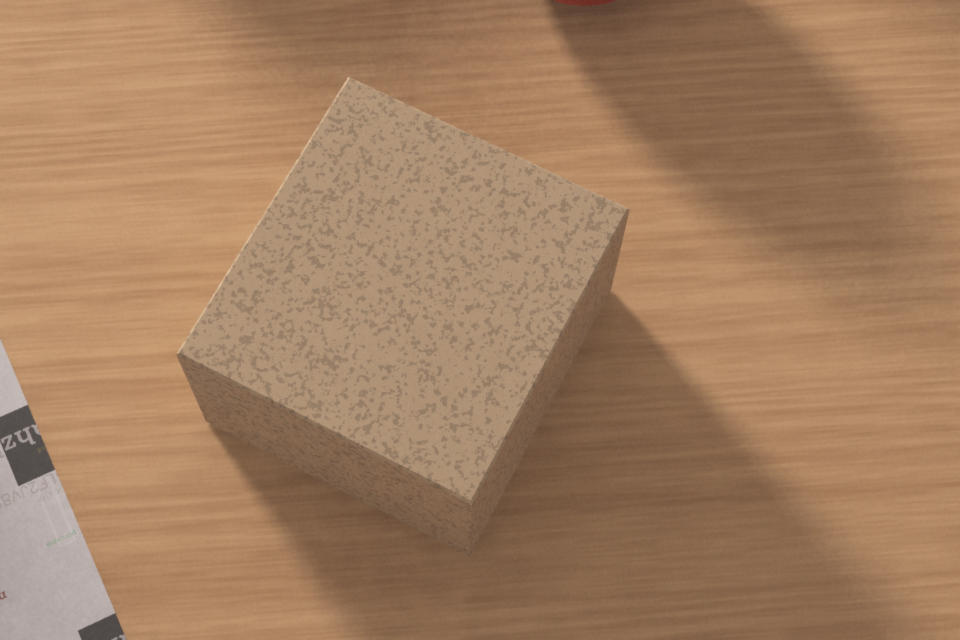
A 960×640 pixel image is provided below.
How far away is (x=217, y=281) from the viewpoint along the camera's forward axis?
0.593 meters

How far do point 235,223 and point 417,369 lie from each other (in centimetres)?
12.3

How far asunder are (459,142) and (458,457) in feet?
0.340

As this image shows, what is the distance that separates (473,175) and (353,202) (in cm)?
3.9

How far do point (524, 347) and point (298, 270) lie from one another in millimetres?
74

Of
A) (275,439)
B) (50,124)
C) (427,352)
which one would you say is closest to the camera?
(427,352)

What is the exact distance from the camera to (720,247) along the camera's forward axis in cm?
60.1

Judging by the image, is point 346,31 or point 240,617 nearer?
point 240,617

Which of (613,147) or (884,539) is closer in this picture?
(884,539)

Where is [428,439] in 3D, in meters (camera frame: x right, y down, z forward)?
(-0.015, 0.035, 0.503)

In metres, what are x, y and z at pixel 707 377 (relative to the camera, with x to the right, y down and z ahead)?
(0.078, 0.020, 0.583)

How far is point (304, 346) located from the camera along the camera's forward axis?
1.682 ft

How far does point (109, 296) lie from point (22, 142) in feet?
0.228

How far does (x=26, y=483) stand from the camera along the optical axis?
56.6 cm

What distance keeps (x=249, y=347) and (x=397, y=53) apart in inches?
6.34

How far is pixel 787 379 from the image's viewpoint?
583 millimetres

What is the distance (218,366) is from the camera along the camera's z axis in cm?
51.0

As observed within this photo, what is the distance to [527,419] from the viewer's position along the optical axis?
1.748ft

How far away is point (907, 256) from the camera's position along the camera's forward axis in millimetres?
600

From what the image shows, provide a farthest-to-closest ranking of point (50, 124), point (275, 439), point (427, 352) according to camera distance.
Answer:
point (50, 124) > point (275, 439) > point (427, 352)

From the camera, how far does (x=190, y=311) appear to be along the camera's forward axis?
1.932 feet

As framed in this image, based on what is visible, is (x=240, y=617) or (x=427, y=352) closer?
(x=427, y=352)

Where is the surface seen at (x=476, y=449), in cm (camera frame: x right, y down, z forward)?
(-0.1, 3.8, 50.2)
